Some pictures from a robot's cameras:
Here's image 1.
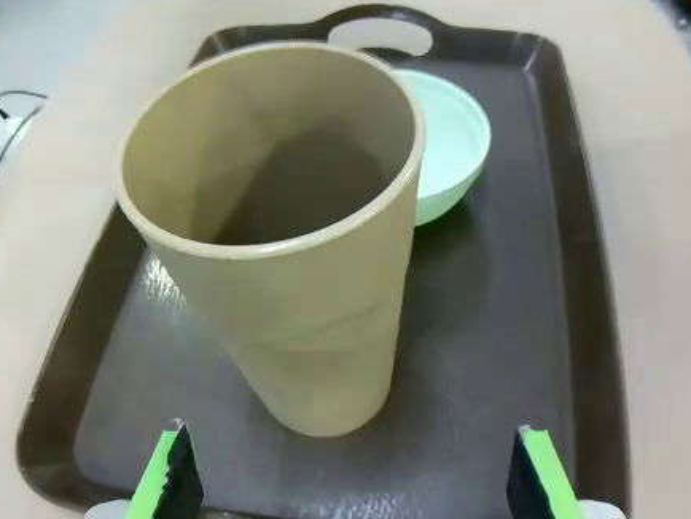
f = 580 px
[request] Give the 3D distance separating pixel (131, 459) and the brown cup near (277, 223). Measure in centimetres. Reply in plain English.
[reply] It comes to 14cm.
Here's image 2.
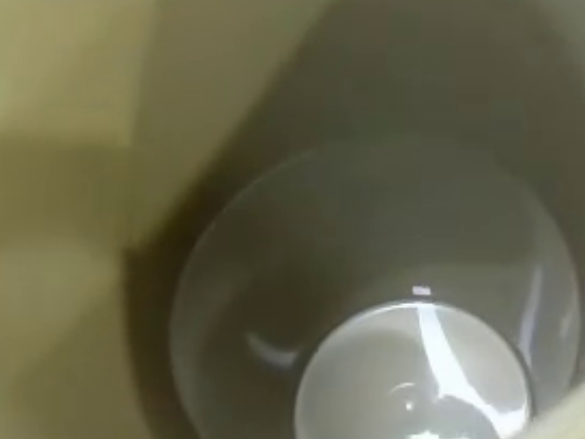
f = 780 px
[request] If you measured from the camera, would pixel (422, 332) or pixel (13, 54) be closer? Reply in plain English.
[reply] Should be pixel (13, 54).
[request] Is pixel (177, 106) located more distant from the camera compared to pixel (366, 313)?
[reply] no
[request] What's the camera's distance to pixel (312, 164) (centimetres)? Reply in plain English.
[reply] 18cm.
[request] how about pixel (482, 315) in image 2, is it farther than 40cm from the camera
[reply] no
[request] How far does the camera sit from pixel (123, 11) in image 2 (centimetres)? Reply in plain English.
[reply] Somewhere near 13cm.
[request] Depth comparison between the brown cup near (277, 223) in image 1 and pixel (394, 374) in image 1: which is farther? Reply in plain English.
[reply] Pixel (394, 374) in image 1 is farther.
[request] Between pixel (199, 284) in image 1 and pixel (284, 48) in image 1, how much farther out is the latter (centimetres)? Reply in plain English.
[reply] by 3cm
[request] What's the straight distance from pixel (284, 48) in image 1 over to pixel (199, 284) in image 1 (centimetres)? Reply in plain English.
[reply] I'd say 8cm.
